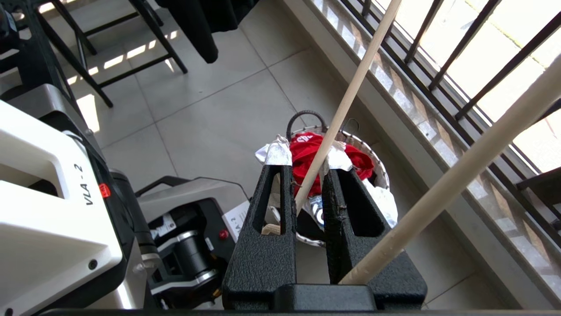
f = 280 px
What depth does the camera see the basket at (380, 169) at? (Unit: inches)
It's roughly 33.3 inches from the lens.
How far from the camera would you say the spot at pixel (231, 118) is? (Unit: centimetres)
About 134.7 centimetres.
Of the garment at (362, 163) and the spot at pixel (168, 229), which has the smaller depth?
The garment at (362, 163) is nearer the lens.
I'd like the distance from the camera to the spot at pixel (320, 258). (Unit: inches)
42.3 inches.
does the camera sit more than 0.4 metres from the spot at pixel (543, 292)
yes
